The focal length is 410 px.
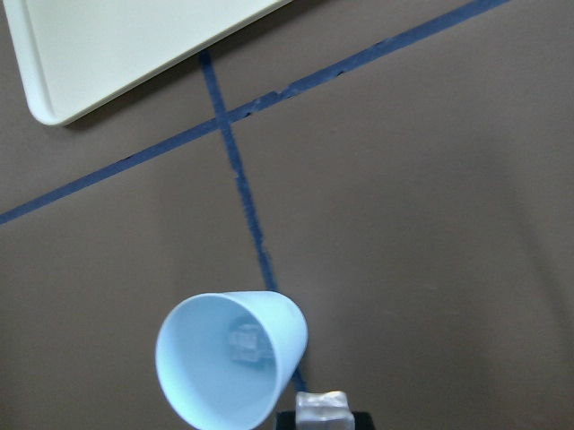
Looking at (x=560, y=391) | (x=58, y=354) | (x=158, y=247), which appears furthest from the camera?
(x=58, y=354)

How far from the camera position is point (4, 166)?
401 millimetres

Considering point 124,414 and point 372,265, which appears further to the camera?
point 124,414

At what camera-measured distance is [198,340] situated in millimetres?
266

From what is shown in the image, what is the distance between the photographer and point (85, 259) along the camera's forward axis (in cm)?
36.4

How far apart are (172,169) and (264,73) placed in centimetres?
10.6

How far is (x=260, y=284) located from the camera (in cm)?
30.9

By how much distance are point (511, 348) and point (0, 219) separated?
44.7 centimetres

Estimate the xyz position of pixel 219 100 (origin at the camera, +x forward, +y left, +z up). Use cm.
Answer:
(32.6, 5.4, 8.9)

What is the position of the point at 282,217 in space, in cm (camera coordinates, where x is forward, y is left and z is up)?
(30.5, 0.4, -0.3)

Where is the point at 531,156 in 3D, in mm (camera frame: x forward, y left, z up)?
(254, -149, 35)

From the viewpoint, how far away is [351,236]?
288 millimetres

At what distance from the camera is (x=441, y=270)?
0.881 ft

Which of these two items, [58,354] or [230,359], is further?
[58,354]

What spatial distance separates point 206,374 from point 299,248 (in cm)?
10.4

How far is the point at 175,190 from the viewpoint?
33.6 cm

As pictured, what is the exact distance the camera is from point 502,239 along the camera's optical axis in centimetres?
25.7

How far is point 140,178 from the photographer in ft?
1.14

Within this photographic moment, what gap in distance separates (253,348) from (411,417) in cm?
11.4

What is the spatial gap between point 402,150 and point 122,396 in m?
0.30

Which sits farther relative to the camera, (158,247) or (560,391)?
(158,247)

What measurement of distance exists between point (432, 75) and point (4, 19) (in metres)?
0.41

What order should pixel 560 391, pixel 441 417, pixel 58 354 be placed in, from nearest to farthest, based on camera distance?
pixel 560 391
pixel 441 417
pixel 58 354
